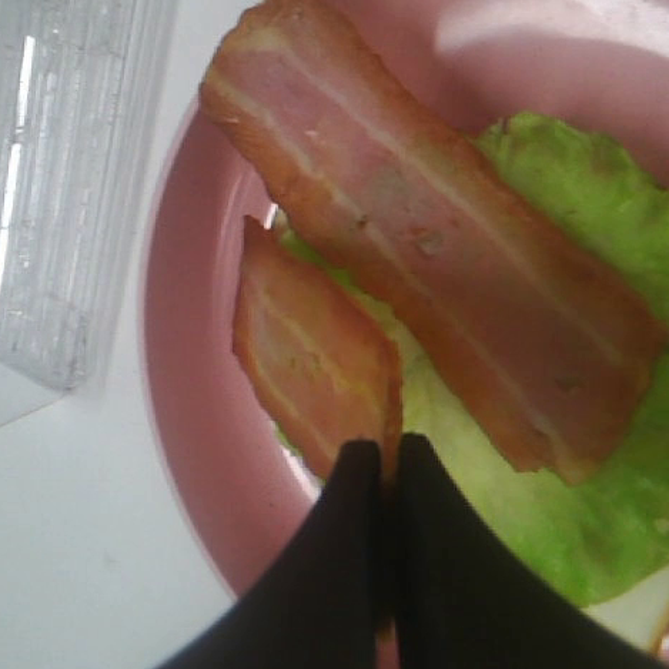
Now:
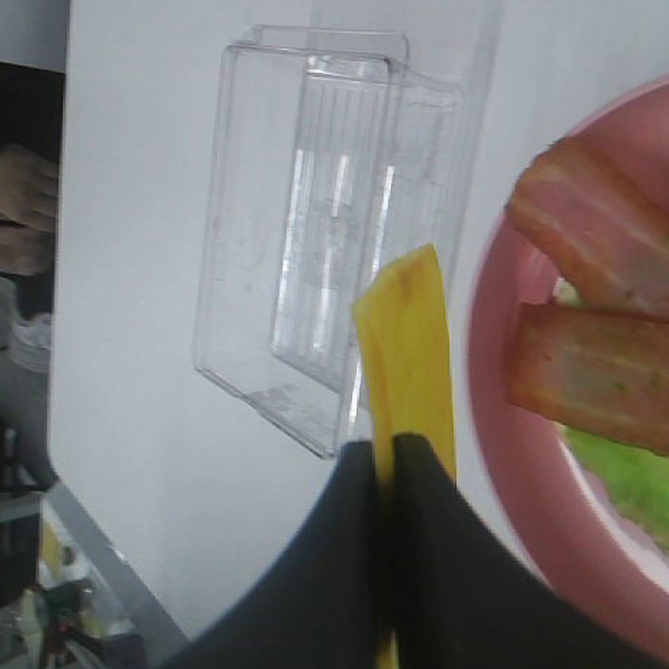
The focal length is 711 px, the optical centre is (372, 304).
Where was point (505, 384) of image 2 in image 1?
[204, 343]
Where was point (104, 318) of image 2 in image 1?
out of view
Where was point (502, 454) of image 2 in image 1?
[197, 440]
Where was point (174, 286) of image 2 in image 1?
out of view
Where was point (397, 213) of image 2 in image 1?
[62, 96]
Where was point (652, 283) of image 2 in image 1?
[395, 206]
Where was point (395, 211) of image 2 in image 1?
[60, 94]
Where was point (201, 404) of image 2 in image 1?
out of view
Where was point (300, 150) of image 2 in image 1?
out of view
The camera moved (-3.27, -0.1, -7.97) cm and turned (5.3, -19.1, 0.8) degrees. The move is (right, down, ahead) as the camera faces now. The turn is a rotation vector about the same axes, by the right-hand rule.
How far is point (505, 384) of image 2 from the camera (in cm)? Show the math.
In image 1: (204, 343)
Lens distortion: small
With the camera's turn undone = (204, 343) rotated by (-5.3, 19.1, -0.8) degrees = (445, 409)
Shift in x = 445 - 505 = -60 px
Pixels from centre = 445 - 372 = 73 px
Depth = (focal length * move right - pixels from centre * move ahead) / shift = (711 * (-3.27) - 73 * (-7.97)) / (-60) = (-2324.97 - (-581.81)) / (-60) = -1743.16 / (-60) = 29.1 cm
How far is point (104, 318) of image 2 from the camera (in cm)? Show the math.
In image 1: out of view, so can't triangulate
Depth by eye: about 62.5 cm
